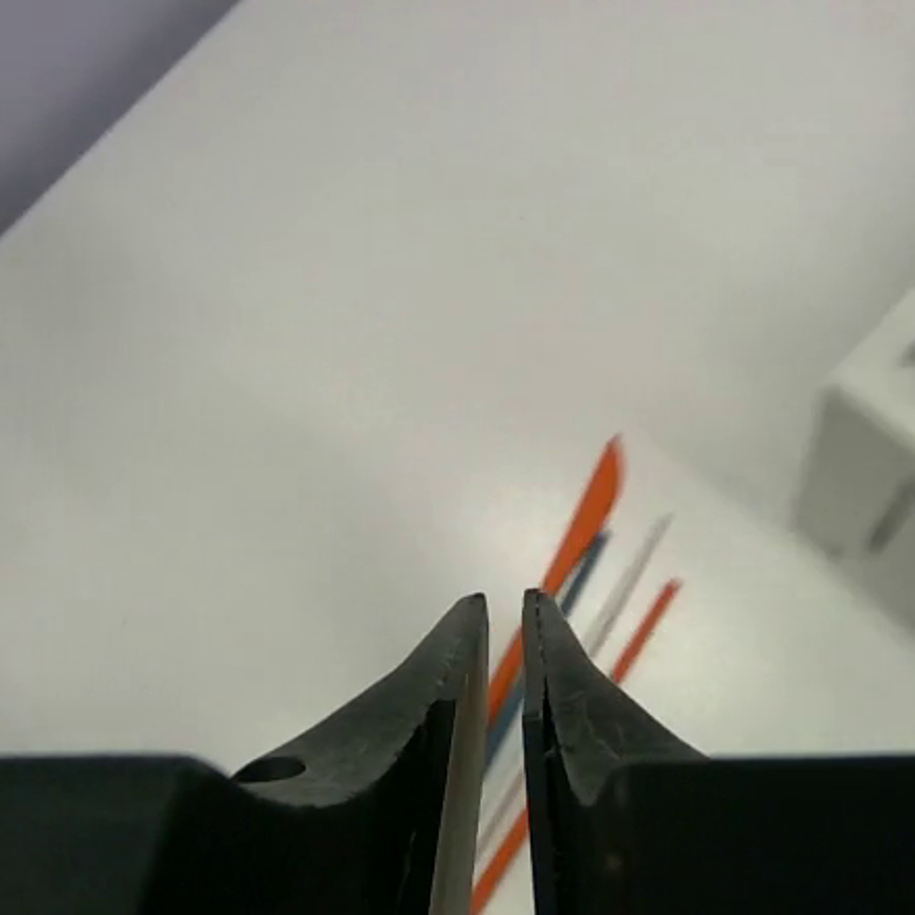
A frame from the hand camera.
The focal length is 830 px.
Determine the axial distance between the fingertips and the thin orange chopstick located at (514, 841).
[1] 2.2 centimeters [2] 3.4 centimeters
1
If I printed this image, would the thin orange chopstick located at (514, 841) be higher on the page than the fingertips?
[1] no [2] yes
1
